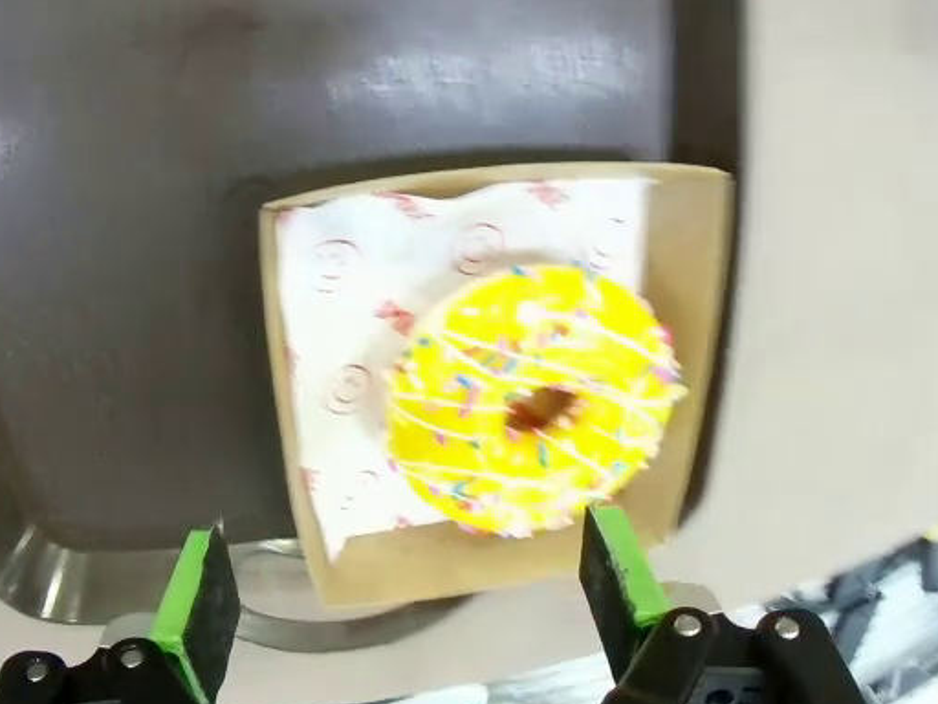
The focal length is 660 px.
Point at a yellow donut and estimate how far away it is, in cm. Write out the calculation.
Position in the image: (534, 402)
Edges: (421, 497), (637, 296)
Apparent size = sqrt((637 - 421)^2 + (497 - 296)^2) = 295 px
Physical size ≈ 9.1 cm
Depth = focal length * physical size / apparent size = 660 * 9.1 / 295 = 20.4 cm
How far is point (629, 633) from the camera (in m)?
0.10
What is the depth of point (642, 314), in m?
0.19
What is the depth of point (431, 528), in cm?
23.7
